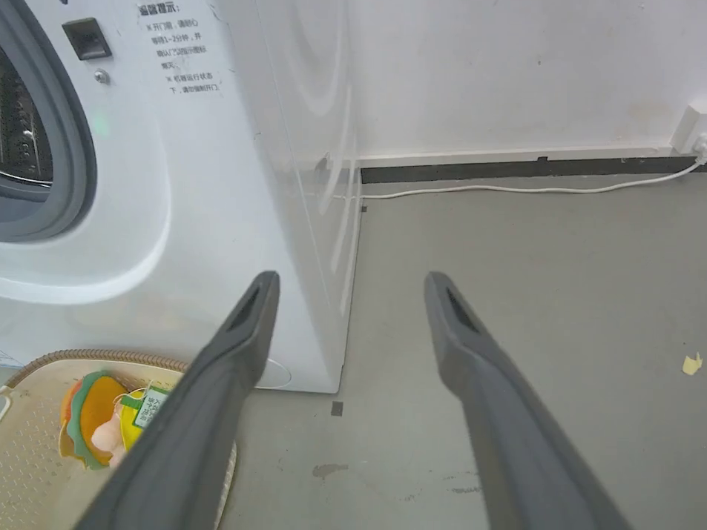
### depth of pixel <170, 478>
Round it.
0.06 m

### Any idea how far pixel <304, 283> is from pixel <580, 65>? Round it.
0.67 m

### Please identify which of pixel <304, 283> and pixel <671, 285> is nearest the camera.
Pixel <304, 283>

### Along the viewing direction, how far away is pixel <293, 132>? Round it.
0.30 m

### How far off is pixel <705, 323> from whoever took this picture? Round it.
0.56 m

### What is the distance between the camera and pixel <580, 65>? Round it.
0.65 m

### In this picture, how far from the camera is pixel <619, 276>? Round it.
0.63 m

